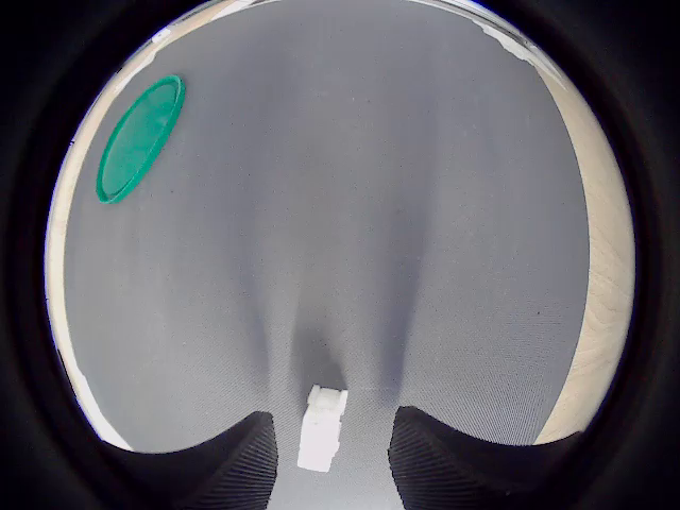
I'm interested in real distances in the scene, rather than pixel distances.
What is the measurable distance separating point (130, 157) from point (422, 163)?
0.14 metres

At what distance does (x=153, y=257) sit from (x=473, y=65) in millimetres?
170

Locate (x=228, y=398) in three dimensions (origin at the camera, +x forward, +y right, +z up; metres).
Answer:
(0.093, -0.043, -0.051)

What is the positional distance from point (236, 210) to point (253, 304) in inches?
1.26

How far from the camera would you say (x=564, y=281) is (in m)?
0.08

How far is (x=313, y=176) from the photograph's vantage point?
94 millimetres

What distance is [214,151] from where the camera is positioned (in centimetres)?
9.8

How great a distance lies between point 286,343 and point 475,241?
69 mm

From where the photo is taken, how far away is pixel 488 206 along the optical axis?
8.9 cm

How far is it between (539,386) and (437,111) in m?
0.12

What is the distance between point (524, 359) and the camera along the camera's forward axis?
0.09 metres

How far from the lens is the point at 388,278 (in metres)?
0.09

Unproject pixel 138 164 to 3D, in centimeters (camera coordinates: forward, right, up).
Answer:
(10.0, -10.1, 4.9)

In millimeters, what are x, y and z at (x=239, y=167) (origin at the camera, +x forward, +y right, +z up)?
(97, -37, 34)

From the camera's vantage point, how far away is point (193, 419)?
0.10 meters

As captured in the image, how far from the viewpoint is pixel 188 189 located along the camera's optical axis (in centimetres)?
9.8

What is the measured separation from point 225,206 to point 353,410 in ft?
0.27

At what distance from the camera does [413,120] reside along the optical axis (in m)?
0.09
